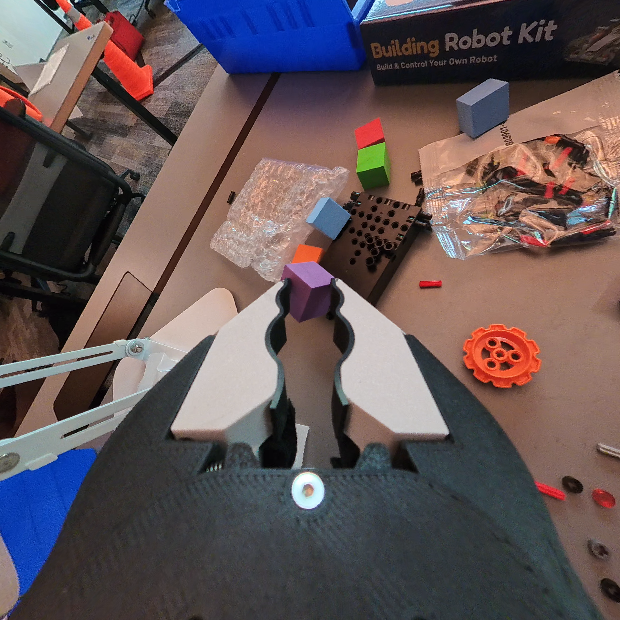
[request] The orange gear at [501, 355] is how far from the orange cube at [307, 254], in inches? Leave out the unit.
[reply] 6.5
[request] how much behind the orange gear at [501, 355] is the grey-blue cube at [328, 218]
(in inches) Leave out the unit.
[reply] 1.9
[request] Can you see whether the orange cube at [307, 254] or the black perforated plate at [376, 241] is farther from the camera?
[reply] orange cube
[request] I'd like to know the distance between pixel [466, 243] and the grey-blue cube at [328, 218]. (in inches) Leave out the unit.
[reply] 4.2
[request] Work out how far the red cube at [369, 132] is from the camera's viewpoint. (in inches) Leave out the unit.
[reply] 9.5
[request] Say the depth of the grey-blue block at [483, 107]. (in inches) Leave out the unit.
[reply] 7.7
